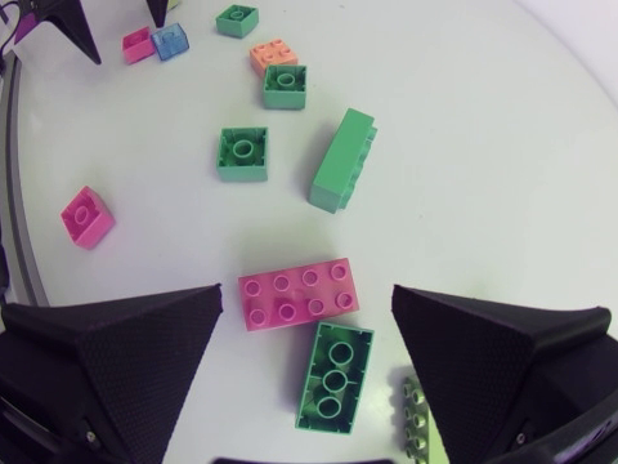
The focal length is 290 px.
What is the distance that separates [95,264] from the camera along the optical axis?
0.17m

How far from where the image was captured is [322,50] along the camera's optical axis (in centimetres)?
23.8

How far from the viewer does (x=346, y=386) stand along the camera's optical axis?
14.8 cm

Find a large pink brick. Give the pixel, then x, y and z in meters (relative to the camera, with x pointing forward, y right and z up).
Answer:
[299, 293], at (0.158, -0.005, -0.033)

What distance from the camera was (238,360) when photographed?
0.16 metres

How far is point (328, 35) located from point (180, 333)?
288 millimetres

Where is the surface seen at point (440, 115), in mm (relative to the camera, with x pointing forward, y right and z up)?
(225, 116, 101)

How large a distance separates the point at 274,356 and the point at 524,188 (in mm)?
247

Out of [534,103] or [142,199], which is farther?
[534,103]

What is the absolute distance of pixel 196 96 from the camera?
0.21 meters

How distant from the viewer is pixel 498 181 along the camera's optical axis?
0.21 meters

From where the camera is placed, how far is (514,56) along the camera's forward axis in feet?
0.90

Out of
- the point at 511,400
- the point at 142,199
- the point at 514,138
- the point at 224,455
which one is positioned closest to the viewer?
the point at 511,400

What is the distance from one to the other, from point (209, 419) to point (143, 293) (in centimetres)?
9.2

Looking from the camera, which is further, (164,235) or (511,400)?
(164,235)

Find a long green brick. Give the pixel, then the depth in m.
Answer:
(344, 159), 0.169 m

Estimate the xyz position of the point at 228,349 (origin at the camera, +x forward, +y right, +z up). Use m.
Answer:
(0.164, -0.049, -0.072)

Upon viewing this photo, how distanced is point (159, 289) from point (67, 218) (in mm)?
90

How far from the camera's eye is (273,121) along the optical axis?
0.690 ft
